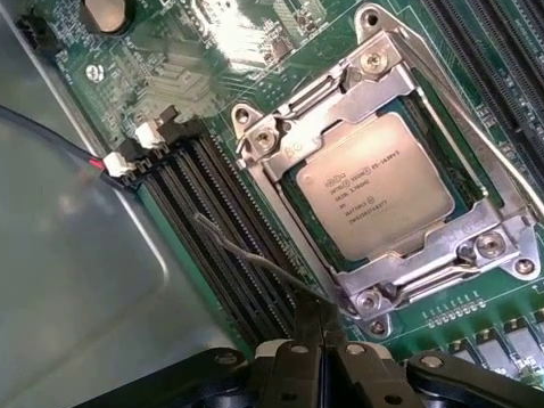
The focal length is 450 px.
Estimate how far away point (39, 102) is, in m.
0.183
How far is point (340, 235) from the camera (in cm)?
15.9
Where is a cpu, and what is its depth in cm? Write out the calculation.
Position in the image: (374, 182)
Edges: (318, 218), (424, 150)
Size in pixels = √((424 − 318)² + (218 − 150)²) = 126 px
Actual size ≈ 4.3 cm
Distance = focal length × actual size ÷ size in pixels = 450 × 4.3 ÷ 126 = 15.4 cm
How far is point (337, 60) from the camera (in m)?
0.152
